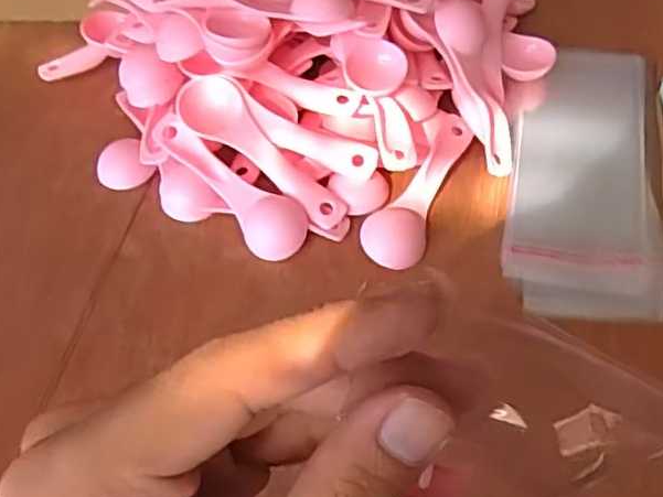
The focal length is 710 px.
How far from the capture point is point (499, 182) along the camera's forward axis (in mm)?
416

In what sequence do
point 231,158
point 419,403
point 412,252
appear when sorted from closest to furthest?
1. point 419,403
2. point 412,252
3. point 231,158

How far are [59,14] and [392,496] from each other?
0.55 metres

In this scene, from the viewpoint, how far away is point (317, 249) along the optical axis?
396 mm

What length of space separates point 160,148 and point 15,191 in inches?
3.67

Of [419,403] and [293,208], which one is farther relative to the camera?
[293,208]

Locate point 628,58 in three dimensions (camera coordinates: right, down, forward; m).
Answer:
(0.197, -0.125, 0.472)

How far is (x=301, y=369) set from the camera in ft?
0.42

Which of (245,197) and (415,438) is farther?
(245,197)

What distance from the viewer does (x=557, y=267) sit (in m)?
0.37

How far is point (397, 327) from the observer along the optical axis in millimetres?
129

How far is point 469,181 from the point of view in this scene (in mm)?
422

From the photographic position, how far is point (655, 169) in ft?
1.34

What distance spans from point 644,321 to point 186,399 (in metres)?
0.29

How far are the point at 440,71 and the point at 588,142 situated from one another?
0.10m

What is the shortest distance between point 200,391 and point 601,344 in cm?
27.3

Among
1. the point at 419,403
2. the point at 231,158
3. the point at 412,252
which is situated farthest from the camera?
the point at 231,158

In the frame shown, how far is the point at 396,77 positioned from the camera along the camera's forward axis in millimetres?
420

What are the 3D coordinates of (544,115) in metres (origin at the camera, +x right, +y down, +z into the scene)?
(0.134, -0.083, 0.448)

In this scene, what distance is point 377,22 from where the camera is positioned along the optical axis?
428 millimetres

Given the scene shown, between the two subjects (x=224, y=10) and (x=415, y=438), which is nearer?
(x=415, y=438)

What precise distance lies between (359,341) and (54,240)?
34.2 centimetres

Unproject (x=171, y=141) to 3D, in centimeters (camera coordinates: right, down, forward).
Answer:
(-9.2, -6.2, 42.7)
